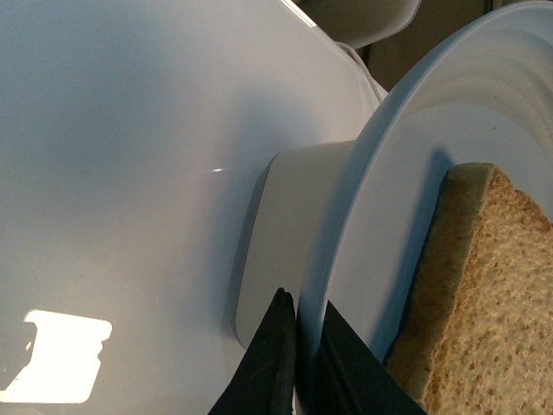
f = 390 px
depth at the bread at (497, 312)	13.5 cm
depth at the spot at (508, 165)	16.3 cm
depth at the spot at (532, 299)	14.8 cm
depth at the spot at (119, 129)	36.4 cm
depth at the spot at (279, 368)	7.1 cm
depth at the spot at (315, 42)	54.2 cm
